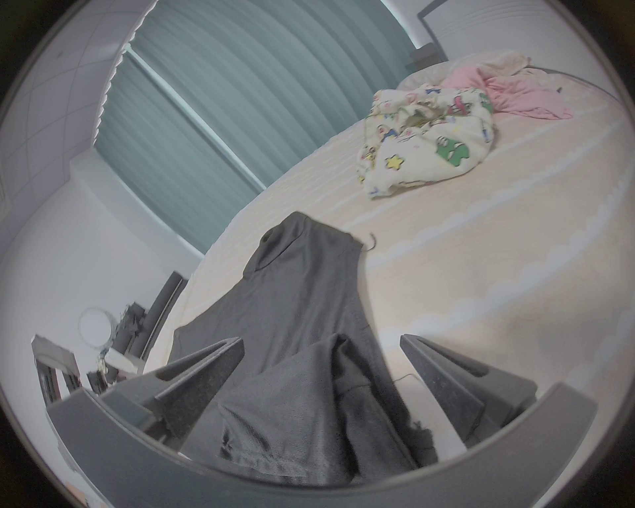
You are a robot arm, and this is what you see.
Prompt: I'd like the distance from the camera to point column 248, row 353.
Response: 19.0 cm

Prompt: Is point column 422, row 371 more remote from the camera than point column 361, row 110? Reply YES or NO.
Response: NO

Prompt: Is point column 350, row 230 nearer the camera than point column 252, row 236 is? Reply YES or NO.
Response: YES

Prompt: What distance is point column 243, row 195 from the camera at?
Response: 167.5 cm

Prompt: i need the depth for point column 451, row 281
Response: 10.6 cm

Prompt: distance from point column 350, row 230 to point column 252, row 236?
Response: 39.6 cm

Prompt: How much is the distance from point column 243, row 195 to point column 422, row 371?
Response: 193.1 cm

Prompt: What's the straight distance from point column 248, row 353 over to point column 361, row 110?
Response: 161.2 cm

